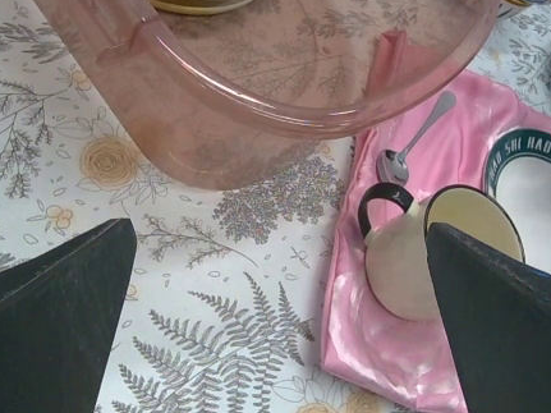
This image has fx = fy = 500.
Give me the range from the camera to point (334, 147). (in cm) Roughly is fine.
44
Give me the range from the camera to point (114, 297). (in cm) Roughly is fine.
14
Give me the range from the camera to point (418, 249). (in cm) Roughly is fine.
34
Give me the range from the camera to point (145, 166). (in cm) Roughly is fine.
37
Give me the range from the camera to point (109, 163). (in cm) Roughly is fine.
36
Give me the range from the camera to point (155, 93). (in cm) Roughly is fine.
28
